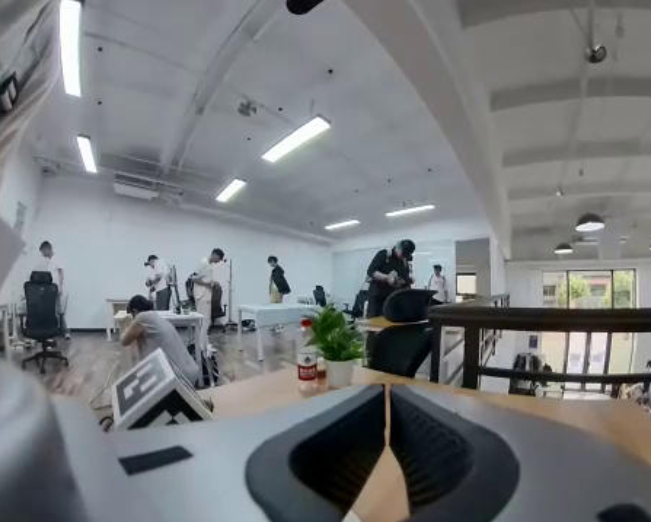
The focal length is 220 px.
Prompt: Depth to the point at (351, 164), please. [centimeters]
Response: 475.5 centimeters

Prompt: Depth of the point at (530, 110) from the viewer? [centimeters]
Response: 204.9 centimeters

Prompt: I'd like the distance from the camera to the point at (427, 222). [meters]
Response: 5.873 meters

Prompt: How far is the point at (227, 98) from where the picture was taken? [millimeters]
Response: 3030 millimeters

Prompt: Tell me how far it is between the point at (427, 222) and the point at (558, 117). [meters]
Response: 4.205 meters

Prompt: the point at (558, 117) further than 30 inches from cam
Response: yes

